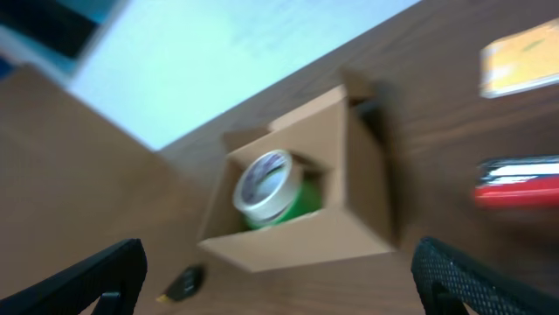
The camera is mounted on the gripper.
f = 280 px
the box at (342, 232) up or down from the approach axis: down
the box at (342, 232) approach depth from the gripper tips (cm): 13.1
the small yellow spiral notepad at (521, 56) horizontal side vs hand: right
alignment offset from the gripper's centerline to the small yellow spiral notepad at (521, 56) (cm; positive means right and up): [25.4, 4.4]
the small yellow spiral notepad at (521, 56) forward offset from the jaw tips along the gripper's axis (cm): 24.1
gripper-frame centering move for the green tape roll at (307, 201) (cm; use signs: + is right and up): [3.6, -12.4]
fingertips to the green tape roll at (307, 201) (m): 0.256
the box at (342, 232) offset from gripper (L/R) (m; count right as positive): 0.058
